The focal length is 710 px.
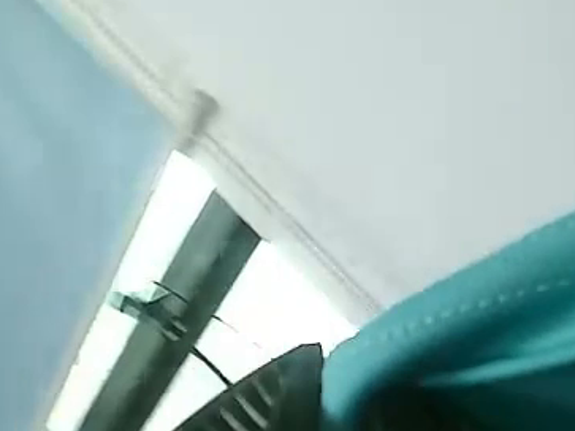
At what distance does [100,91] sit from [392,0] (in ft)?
1.026

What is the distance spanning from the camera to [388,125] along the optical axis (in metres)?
0.543

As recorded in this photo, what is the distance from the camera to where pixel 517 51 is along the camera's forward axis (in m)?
0.487

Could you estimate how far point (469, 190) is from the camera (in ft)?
1.698

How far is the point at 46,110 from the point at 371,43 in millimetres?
367

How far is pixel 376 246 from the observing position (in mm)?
563

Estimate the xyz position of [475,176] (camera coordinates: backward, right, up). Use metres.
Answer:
(-0.514, 0.138, 0.029)

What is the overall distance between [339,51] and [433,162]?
0.114m

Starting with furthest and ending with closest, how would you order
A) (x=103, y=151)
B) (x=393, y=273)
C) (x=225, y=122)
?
1. (x=103, y=151)
2. (x=225, y=122)
3. (x=393, y=273)

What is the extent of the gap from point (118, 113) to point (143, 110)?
3.1 cm

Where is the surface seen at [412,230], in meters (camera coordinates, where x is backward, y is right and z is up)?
(-0.545, 0.096, -0.011)

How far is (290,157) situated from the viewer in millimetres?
591

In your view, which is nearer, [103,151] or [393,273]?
[393,273]

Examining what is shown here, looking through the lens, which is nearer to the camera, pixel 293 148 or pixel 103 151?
pixel 293 148

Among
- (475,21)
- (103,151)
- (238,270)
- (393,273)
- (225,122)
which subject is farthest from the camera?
(238,270)

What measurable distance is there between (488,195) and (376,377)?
41.4 cm

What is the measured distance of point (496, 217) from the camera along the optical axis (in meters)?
0.510

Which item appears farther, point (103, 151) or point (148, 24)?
point (103, 151)

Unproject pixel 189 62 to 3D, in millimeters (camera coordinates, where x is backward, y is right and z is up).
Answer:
(-628, -82, 130)

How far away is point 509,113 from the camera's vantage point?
496mm

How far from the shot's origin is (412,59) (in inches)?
20.73

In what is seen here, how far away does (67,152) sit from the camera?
74.7 cm

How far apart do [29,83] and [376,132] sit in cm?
38.9
